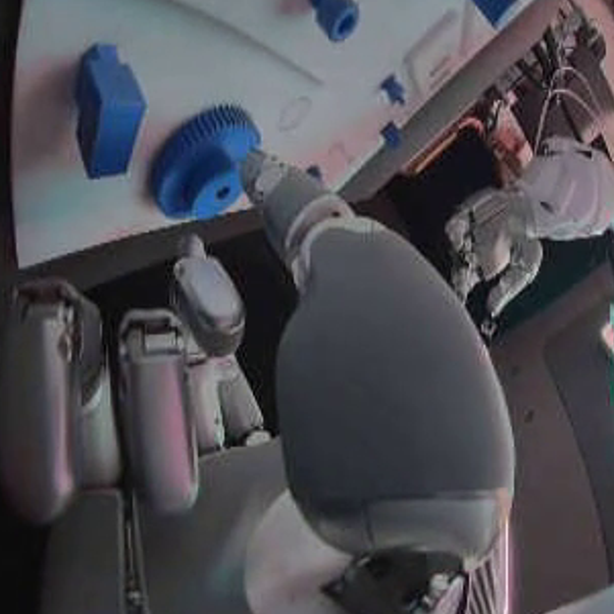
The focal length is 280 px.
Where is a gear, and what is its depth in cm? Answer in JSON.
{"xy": [207, 162], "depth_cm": 11.9}
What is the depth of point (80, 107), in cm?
6.3
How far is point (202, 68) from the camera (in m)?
0.091
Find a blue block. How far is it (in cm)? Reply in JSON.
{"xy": [107, 109], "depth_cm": 5.4}
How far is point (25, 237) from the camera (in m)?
0.093
